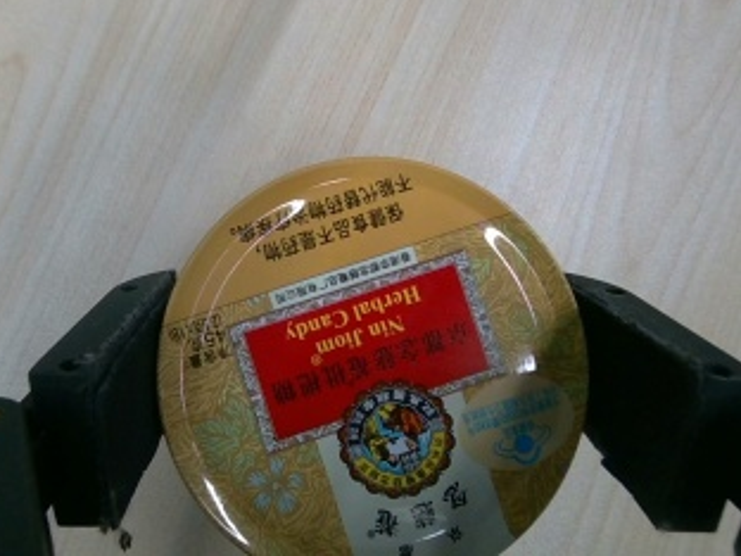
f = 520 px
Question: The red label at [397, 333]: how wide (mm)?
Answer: 14 mm.

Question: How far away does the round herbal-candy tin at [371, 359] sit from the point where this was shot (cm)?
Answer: 8 cm.

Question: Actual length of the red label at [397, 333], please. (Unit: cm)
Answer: 3 cm.

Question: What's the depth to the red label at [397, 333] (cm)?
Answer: 8 cm.

